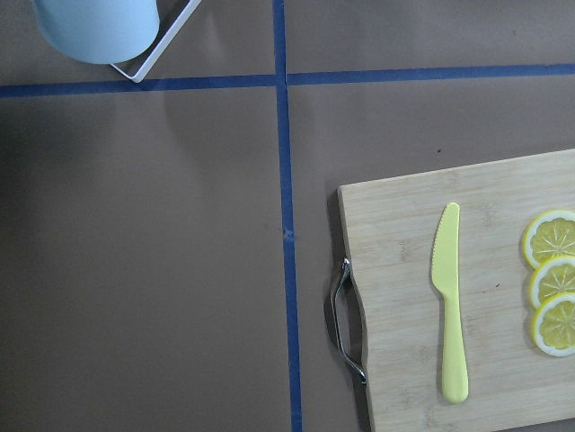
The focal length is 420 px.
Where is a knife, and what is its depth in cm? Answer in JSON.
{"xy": [453, 337], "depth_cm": 36.7}
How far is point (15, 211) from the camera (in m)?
0.362
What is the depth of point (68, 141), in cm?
36.2
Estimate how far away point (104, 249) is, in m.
0.367
